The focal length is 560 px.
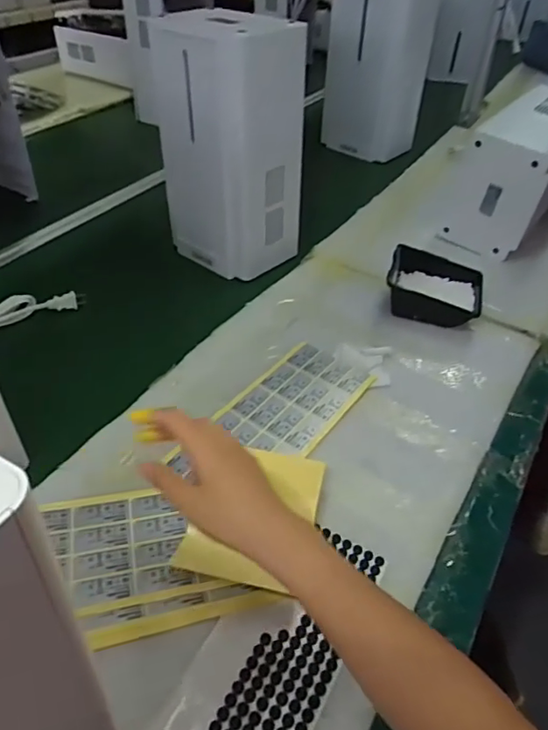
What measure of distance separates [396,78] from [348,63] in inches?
4.35

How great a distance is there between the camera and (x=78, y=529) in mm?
543

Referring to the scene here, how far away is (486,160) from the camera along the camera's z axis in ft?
3.061

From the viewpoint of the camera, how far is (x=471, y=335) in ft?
2.707

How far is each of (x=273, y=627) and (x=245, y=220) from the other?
58.5 cm

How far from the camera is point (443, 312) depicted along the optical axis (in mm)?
820

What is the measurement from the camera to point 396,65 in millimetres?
1186

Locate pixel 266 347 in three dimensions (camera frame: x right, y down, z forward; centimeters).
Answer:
(-1.0, -2.4, 76.5)

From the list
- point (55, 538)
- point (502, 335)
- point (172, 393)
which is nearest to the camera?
point (55, 538)

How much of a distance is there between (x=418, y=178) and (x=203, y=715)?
1070mm

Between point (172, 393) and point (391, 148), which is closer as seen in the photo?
point (172, 393)

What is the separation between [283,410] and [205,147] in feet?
1.332

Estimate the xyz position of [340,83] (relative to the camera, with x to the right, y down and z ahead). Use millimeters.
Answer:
(153, -643, 1270)

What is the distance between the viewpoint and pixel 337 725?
1.417 ft

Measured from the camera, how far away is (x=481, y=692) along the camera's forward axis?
374mm

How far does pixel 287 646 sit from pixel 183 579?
110 mm

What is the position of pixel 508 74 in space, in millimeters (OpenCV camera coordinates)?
(810, -1004, 1921)

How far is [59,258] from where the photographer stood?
0.936 metres

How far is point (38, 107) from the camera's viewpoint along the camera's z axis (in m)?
1.408

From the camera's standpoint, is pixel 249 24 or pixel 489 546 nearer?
pixel 489 546

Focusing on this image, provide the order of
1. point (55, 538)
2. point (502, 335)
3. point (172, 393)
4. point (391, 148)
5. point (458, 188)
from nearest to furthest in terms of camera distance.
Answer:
point (55, 538) → point (172, 393) → point (502, 335) → point (458, 188) → point (391, 148)

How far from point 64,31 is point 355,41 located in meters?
0.958
